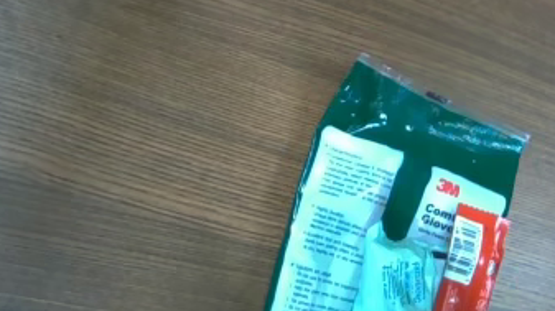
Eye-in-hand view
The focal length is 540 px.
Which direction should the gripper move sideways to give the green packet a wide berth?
left
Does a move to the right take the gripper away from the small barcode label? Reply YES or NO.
NO
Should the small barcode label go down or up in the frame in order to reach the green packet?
up
